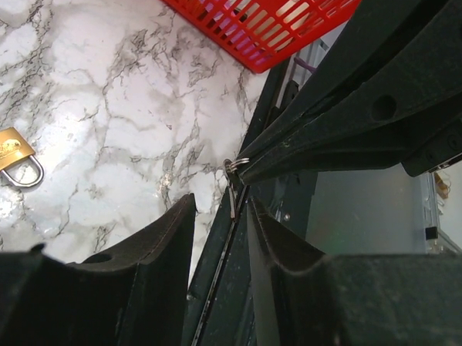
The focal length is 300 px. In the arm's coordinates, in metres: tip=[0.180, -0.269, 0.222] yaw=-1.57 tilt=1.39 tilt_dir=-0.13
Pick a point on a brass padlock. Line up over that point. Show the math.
Brass padlock: at (5, 149)
Going straight down, the gripper lands at: (110, 261)
Error right in the image ≈ -0.112 m
Error up in the image ≈ 0.085 m
Image right, in the arm's axes = (cos(yaw), sin(yaw)) = (cos(-1.57), sin(-1.57)) = (0.001, -1.000)
Image up, in the arm's axes = (-sin(yaw), cos(yaw)) = (1.000, 0.001)
Move = error right × image right + error up × image up = -0.112 × (0.001, -1.000) + 0.085 × (1.000, 0.001) = (0.085, 0.112) m
Goal = tip + move = (0.180, -0.269) + (0.085, 0.112) = (0.265, -0.157) m
Length of the move = √(0.085² + 0.112²) = 0.141 m
Lined up before moving (within 0.02 m)? 0.141 ≥ 0.02, so no
